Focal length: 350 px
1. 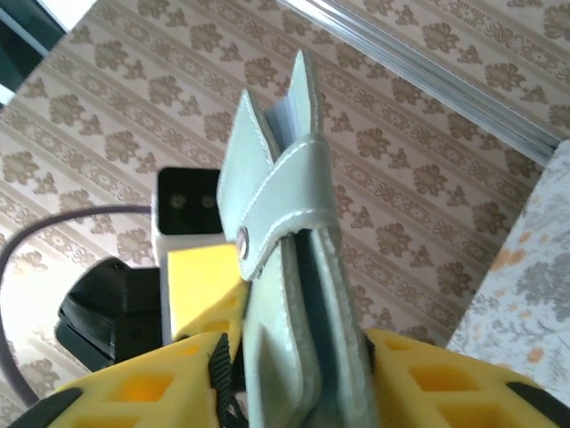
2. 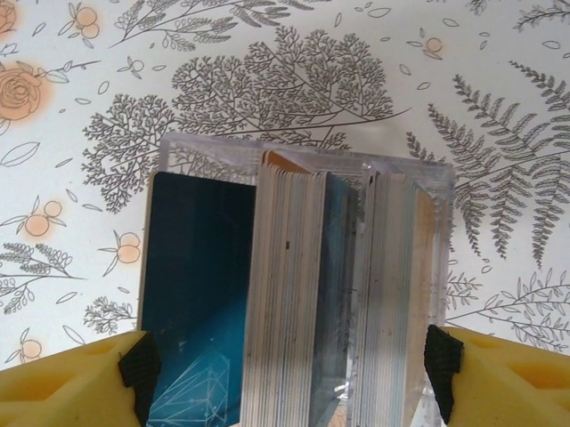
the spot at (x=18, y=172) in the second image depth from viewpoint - 171 millimetres
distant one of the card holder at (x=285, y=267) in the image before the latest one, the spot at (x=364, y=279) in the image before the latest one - the spot at (x=364, y=279) in the image before the latest one
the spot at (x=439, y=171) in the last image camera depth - 170 millimetres
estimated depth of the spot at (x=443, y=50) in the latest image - 172 millimetres
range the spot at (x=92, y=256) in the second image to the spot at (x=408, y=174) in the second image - 160 millimetres
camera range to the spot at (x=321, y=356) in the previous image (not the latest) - 75 millimetres
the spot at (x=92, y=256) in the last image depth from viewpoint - 169 millimetres
